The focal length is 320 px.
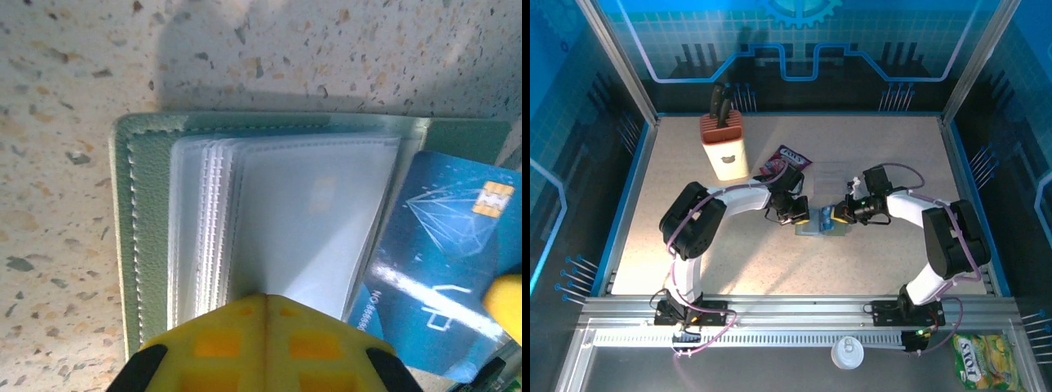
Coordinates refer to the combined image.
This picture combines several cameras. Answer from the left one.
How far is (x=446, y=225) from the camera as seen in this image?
108mm

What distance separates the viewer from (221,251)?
0.08 meters

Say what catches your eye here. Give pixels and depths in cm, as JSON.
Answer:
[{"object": "blue card", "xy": [440, 253], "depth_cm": 11.1}]

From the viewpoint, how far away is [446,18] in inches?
4.02

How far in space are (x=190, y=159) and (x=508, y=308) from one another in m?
0.11

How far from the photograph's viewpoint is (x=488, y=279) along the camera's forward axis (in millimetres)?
109

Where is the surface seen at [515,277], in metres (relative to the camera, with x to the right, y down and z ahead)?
(0.085, 0.027, 0.105)

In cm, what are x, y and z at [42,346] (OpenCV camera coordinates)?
(-5.4, 3.7, 7.8)

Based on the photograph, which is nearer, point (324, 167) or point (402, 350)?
point (324, 167)

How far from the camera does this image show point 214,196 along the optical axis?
77 mm

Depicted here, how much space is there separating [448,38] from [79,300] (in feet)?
0.45

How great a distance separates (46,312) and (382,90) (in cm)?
11.2

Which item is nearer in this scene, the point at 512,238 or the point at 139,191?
the point at 139,191

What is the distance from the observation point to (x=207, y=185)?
75 millimetres

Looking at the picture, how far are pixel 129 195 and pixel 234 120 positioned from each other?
3.0 cm

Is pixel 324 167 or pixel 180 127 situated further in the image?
pixel 324 167

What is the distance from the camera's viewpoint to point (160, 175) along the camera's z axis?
7.1cm

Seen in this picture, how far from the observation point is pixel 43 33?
54 millimetres
